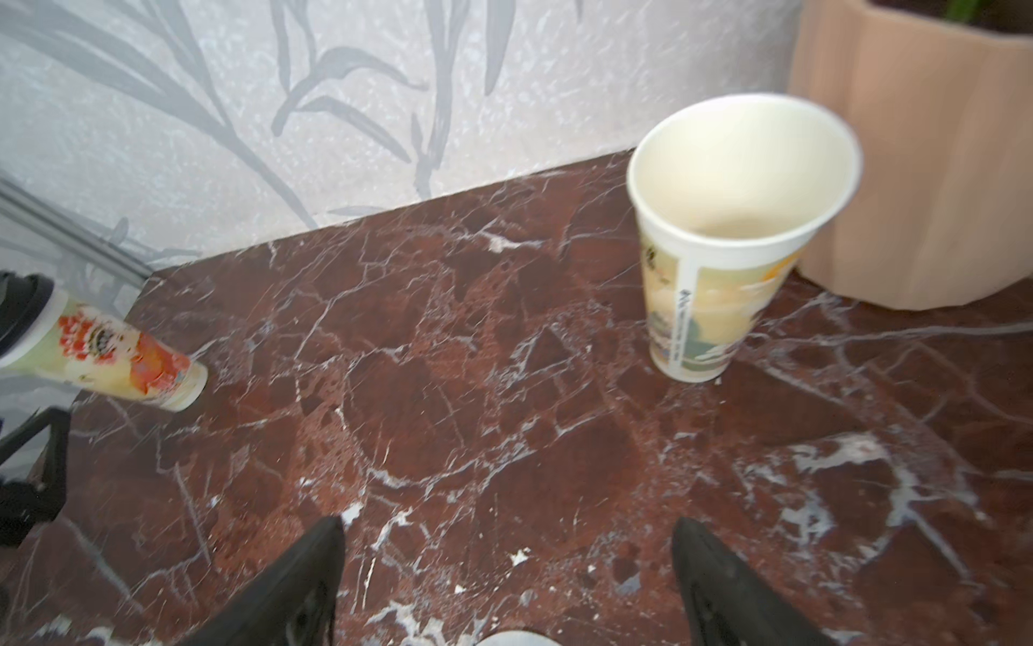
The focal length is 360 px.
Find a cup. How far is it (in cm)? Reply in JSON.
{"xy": [744, 171], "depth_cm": 19.9}
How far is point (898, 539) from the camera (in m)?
0.212
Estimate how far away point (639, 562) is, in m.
0.245
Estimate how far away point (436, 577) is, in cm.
27.9
